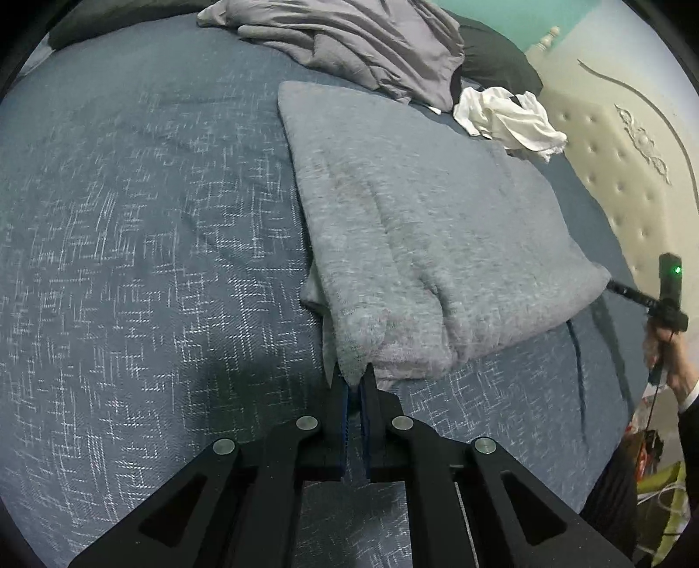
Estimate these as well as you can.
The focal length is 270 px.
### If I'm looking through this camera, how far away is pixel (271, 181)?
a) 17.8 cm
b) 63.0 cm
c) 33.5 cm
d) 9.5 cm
a

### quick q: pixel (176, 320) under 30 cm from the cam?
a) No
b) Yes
b

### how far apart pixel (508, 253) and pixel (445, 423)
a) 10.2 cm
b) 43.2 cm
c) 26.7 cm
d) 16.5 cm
d

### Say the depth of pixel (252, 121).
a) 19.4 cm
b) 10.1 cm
a

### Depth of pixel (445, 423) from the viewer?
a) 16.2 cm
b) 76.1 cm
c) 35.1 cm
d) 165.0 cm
a

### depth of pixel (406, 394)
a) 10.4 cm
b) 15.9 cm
b

